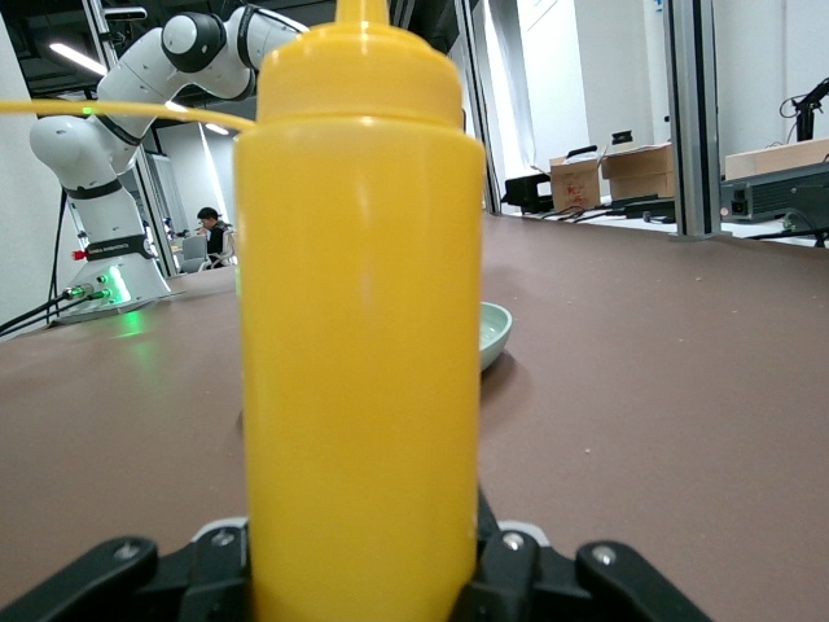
the yellow mustard bottle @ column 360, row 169 fingertip range:
4.7 inches
